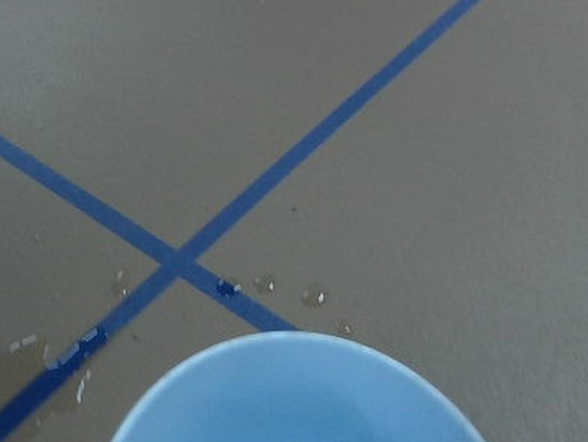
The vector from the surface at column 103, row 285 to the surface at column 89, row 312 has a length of 1.4 centimetres.
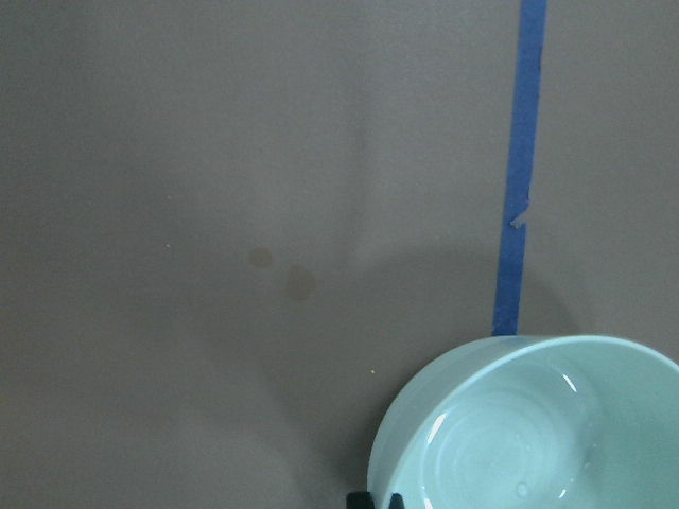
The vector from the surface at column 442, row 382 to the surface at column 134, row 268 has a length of 10.9 centimetres.
